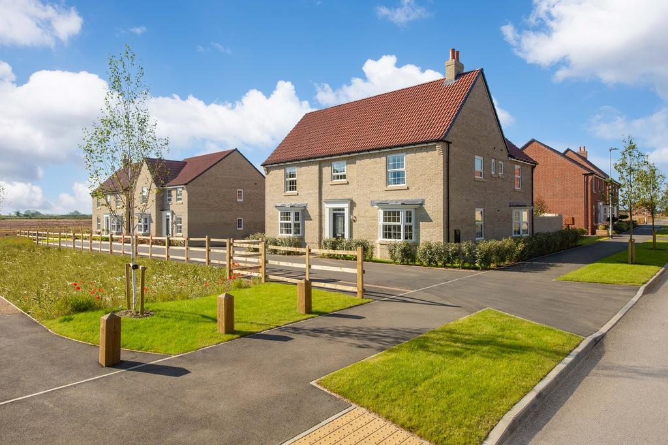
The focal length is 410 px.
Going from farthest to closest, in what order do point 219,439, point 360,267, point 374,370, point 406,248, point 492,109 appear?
1. point 492,109
2. point 406,248
3. point 360,267
4. point 374,370
5. point 219,439

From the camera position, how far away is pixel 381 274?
57.7ft

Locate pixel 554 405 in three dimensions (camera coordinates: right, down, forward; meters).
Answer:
(3.16, 2.62, 5.91)

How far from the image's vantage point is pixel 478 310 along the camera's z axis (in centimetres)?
1097

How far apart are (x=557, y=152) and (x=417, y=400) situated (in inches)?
1858

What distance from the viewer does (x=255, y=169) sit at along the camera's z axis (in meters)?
45.5

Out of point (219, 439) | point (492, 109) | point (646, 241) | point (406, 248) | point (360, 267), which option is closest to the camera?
point (219, 439)

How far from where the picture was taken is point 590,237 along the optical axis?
40.0 meters

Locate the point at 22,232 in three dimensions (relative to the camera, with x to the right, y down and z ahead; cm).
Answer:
(-3009, 98, 3991)

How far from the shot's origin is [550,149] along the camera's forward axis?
1778 inches

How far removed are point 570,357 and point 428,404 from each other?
11.9 feet

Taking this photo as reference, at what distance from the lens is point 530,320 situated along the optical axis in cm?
1005

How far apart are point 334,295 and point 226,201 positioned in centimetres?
3229

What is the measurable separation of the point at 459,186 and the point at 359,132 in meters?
7.69

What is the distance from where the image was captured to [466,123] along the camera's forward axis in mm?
23969

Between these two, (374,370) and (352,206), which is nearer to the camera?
(374,370)

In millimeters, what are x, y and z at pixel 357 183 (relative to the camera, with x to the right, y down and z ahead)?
(1428, -2433, 25469)

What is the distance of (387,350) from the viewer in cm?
759

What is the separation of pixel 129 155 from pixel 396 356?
29.3 ft

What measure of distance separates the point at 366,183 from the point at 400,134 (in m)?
3.49

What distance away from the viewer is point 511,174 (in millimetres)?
28688

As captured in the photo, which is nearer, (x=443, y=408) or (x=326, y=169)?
(x=443, y=408)
